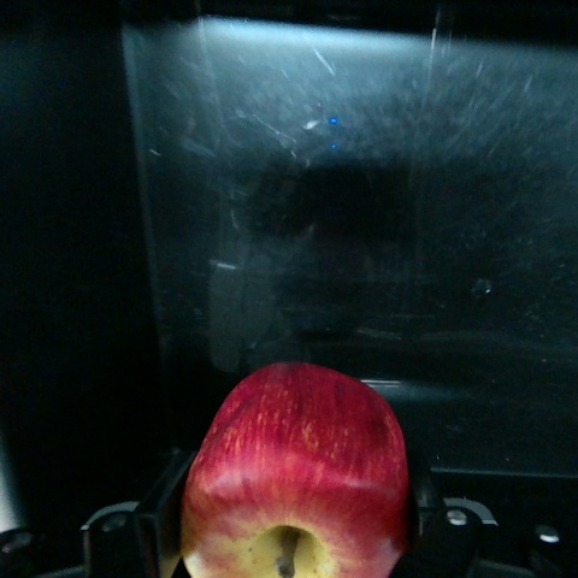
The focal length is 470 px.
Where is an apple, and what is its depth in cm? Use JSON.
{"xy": [298, 487], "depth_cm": 11.5}
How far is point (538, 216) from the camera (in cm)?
19.6
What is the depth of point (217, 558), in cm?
12.1
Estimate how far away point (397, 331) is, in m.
0.221
